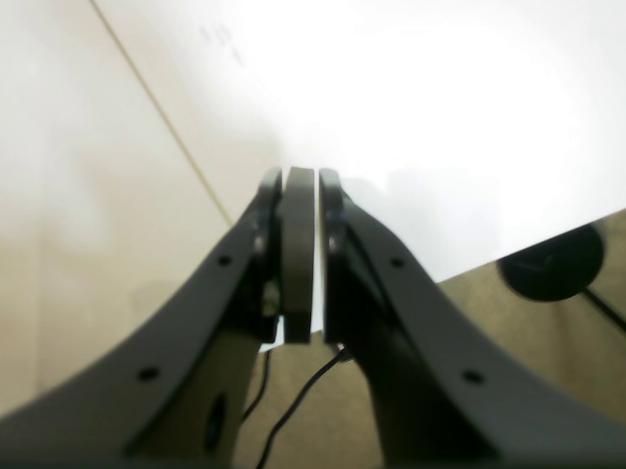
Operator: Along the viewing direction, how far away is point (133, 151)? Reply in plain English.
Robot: Looks like 0.156 m.
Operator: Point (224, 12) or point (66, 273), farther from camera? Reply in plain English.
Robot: point (66, 273)
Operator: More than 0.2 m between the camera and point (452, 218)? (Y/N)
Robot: N
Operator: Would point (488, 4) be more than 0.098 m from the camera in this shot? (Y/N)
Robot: Y
